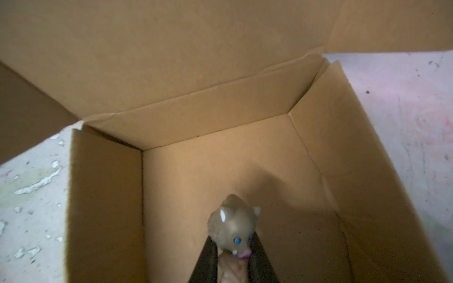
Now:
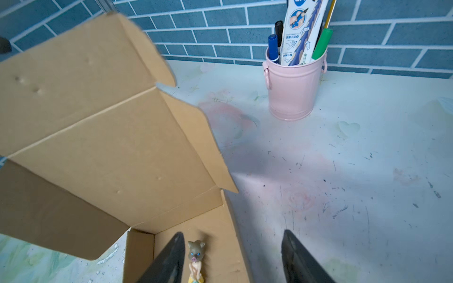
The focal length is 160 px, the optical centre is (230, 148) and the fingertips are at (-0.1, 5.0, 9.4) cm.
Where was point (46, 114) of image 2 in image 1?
out of view
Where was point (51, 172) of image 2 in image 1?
out of view
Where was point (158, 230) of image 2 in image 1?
[150, 142]
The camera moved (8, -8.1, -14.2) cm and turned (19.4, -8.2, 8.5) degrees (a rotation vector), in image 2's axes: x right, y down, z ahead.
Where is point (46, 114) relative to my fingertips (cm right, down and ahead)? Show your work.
In image 1: out of view, so can't triangulate
Depth by eye: about 13.1 cm
Right of the camera: about -15.1 cm
Down from the camera: about -2.6 cm
Offset = (right, down, depth) - fingertips = (-15.1, -2.6, 13.1) - (-0.1, 5.0, 9.4) = (-15.0, -7.6, 3.7) cm
Between the fingers? no
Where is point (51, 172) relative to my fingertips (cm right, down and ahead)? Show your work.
In image 1: out of view, so can't triangulate
Depth by eye: about 15.9 cm
Right of the camera: about -17.9 cm
Down from the camera: about 2.2 cm
Offset = (right, down, depth) - fingertips = (-17.9, 2.2, 15.9) - (-0.1, 5.0, 9.4) = (-17.8, -2.8, 6.5) cm
Between the fingers? no
